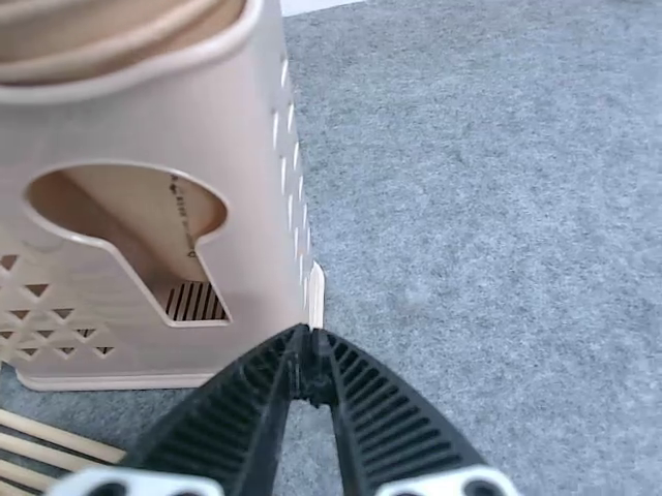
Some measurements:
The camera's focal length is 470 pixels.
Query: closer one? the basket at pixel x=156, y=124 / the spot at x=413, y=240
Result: The basket at pixel x=156, y=124.
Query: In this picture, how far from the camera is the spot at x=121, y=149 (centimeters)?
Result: 9.9 cm.
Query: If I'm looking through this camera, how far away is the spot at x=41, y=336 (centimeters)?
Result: 17.4 cm.
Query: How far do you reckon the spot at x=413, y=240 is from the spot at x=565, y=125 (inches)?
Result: 5.6 in.
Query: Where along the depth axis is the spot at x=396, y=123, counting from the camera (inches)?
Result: 12.5 in.
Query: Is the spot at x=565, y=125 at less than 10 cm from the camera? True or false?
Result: False.
